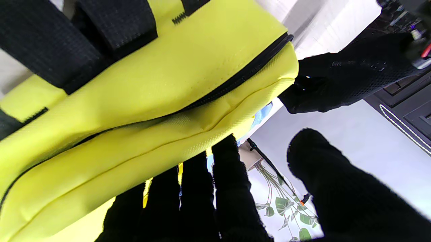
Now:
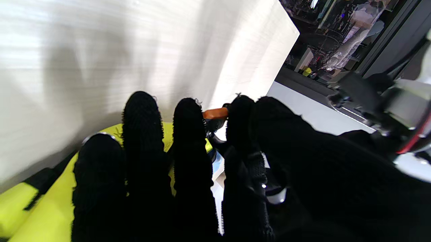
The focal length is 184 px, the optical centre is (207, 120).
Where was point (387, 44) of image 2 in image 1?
out of view
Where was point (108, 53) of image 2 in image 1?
out of view
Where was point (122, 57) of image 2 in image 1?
out of view
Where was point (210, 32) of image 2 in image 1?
out of view
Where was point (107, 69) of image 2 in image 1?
out of view
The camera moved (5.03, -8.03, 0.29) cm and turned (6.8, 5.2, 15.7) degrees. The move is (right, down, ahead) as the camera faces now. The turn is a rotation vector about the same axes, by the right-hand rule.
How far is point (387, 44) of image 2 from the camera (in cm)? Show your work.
Same point in image 1: out of view, so can't triangulate
Depth ≈ 78.1 cm
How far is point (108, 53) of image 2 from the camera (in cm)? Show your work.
Same point in image 1: out of view, so can't triangulate
Depth ≈ 11.3 cm
